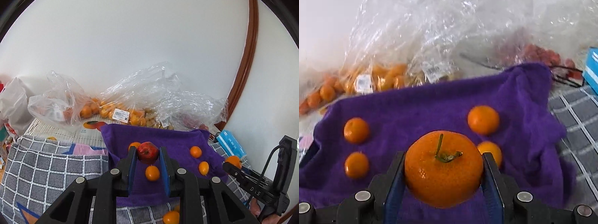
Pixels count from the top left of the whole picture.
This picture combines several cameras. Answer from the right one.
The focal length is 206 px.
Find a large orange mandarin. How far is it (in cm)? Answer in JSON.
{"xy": [443, 173], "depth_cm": 9.3}
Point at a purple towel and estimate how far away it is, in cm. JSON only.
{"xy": [420, 108], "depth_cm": 33.6}
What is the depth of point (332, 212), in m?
0.07
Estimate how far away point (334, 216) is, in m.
0.07
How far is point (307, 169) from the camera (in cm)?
23.0
